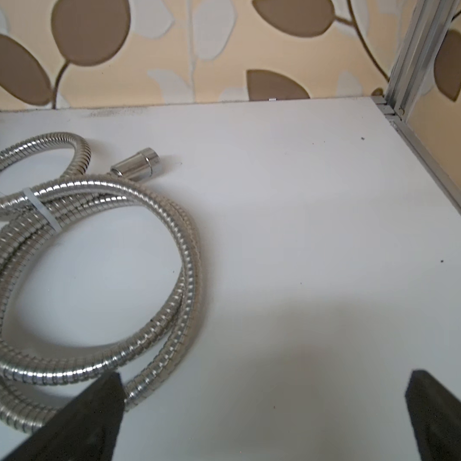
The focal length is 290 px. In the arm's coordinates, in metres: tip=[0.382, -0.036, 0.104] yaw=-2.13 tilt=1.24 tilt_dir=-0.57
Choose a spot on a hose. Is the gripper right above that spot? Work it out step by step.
Hose: pixel (19, 246)
Going straight down, the gripper lands at: (252, 449)
Gap right in the picture ≈ -0.177 m
Gap up in the picture ≈ 0.110 m
Picture right, in the arm's axes = (cos(yaw), sin(yaw)) = (cos(-2.13), sin(-2.13)) = (-0.531, -0.848)
Picture up, in the arm's axes = (-sin(yaw), cos(yaw)) = (0.848, -0.531)
Move = gap right * picture right + gap up * picture up = -0.177 * (-0.531, -0.848) + 0.110 * (0.848, -0.531) = (0.187, 0.092) m
Target = tip + move = (0.382, -0.036) + (0.187, 0.092) = (0.569, 0.056) m
Distance to move = sqrt(0.187^2 + 0.092^2) = 0.208 m
Lined up (within 0.02 m)? 0.208 >= 0.02, so no
